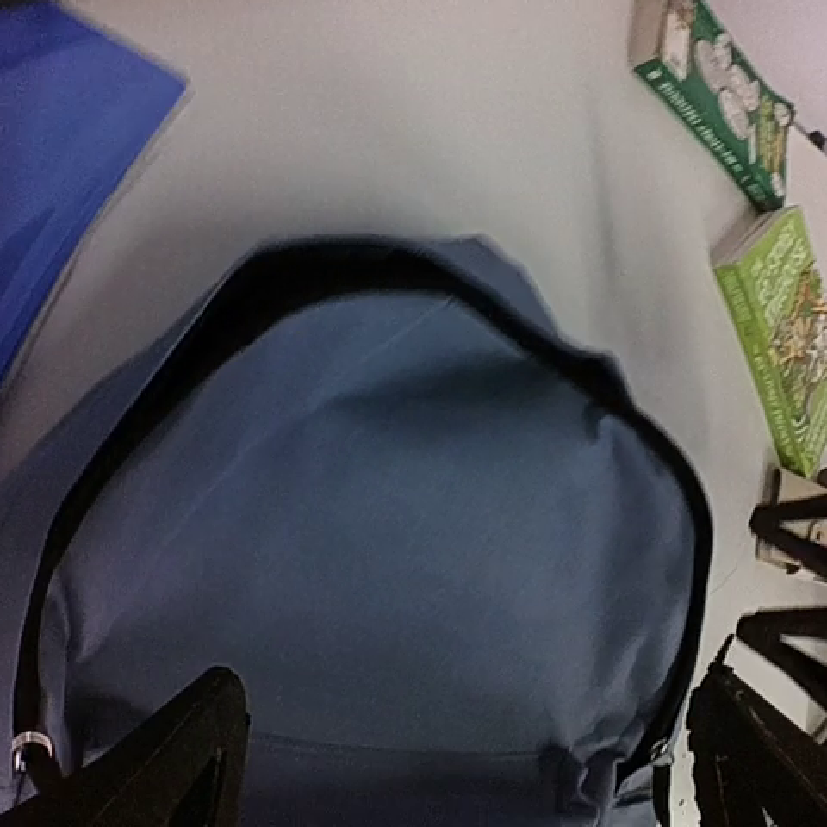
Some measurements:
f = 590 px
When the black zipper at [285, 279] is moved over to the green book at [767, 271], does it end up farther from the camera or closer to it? Farther
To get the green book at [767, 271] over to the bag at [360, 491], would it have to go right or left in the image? Left
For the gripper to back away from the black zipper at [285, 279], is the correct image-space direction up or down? Down
